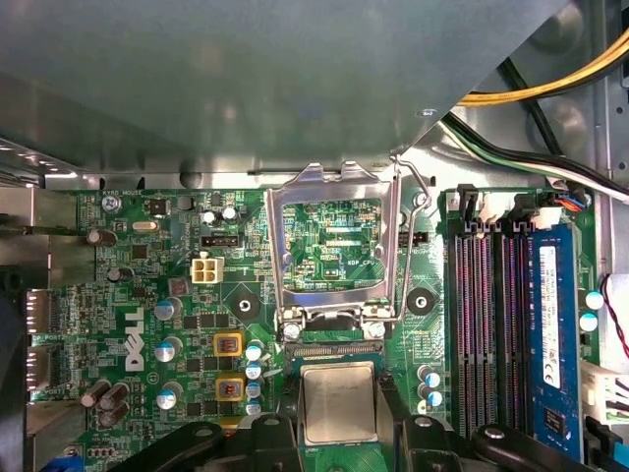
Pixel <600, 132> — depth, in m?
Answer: About 0.180 metres.
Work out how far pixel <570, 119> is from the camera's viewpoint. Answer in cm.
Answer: Maybe 18.1 centimetres.
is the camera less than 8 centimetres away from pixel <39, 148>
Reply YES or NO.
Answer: NO
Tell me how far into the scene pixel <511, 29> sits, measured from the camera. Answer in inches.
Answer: Roughly 2.4 inches from the viewpoint.
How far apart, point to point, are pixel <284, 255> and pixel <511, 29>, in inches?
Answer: I get 4.0 inches.
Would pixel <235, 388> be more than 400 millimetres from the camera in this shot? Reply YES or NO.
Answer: NO
